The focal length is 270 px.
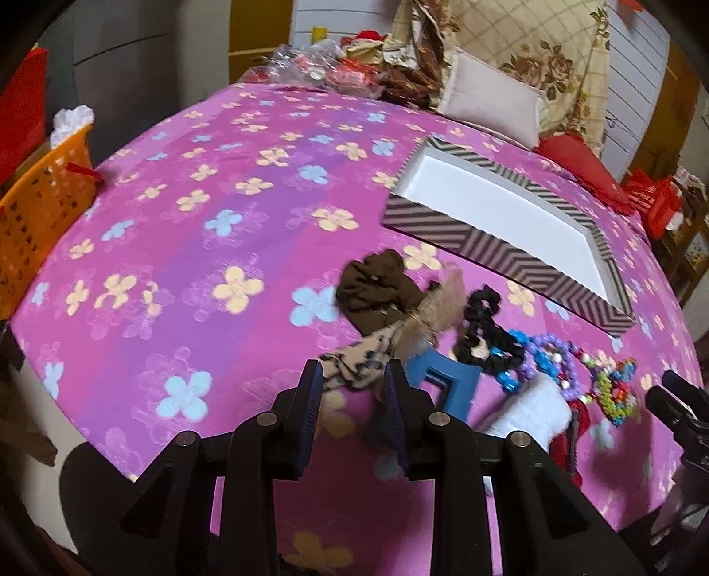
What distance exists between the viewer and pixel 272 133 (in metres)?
0.389

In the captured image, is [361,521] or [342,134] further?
[342,134]

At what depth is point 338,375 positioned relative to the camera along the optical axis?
6.19 inches

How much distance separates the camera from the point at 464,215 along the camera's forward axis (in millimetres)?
294

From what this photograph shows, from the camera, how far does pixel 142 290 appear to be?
0.179m

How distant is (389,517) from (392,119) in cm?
65.0

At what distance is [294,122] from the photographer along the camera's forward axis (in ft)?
1.403

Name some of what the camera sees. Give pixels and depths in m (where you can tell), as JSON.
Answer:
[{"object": "black scrunchie", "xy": [482, 328]}, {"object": "leopard-print scrunchie", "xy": [355, 363], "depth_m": 0.142}, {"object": "brown scrunchie", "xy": [377, 292], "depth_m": 0.172}]

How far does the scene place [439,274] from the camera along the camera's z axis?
0.232 metres

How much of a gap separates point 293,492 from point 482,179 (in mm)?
453

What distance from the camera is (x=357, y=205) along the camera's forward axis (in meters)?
0.276

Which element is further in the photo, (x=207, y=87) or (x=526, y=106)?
(x=207, y=87)

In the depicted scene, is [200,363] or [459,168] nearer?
[200,363]

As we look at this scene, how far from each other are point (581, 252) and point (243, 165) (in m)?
0.506

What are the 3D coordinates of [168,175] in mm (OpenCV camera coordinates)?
(-260, -170, 286)

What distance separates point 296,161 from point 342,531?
0.379m

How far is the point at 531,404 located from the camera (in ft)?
0.404

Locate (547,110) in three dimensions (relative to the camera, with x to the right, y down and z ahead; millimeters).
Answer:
(799, -776, 708)
